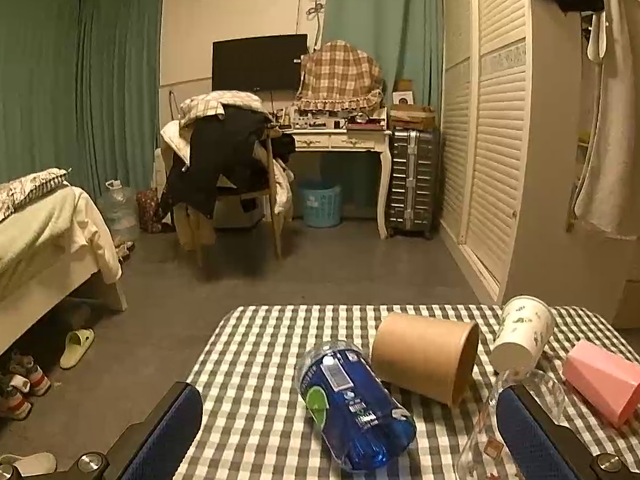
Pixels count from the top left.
### To push the pink faceted cup at 606,381 away from the blue cup at 353,407, which side of the pink faceted cup at 606,381 does my hand go on, right or left, from the camera's view?
left

### Tap the brown paper cup at 424,363 on its side nearest the white leaf-print cup at 521,337. Does it scoot left or right as the camera sees it?
left

### To put a marker next to the pink faceted cup at 606,381 on the side nearest the blue cup at 353,407, should it go on the left or right of the pink faceted cup at 606,381 in the photo?
left

### From the camera's view, can you rule out the white leaf-print cup at 521,337 being to the right of the brown paper cup at 424,363?
no

